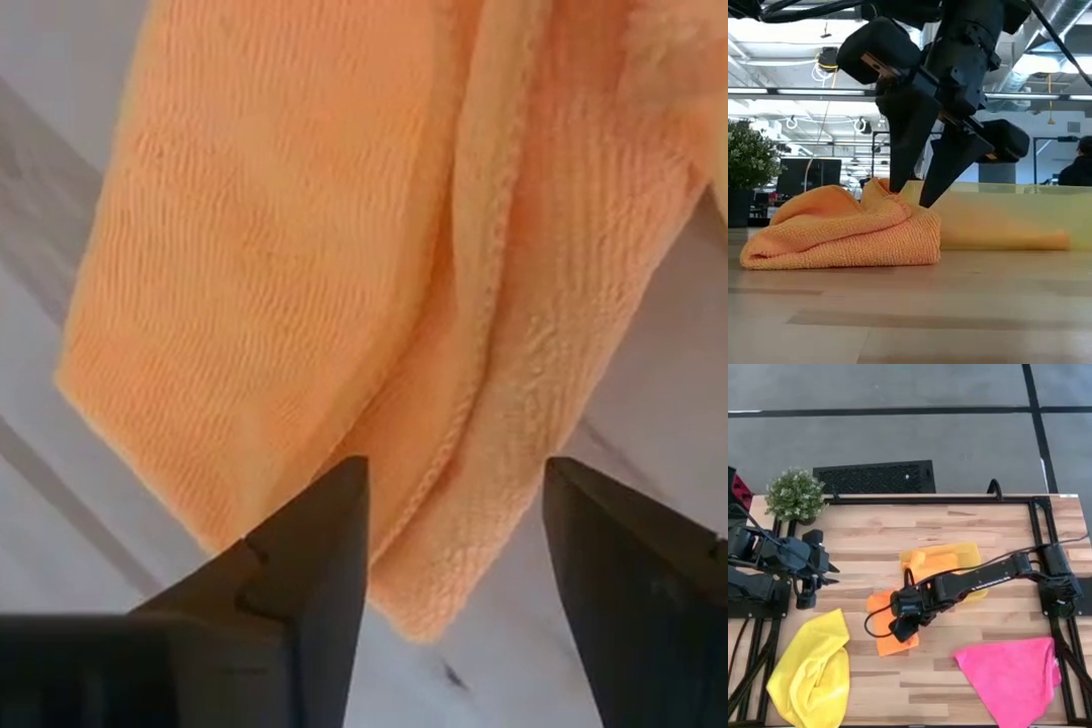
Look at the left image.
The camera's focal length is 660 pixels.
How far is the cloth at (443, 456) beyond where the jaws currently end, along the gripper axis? About 1.1 cm, forward only.
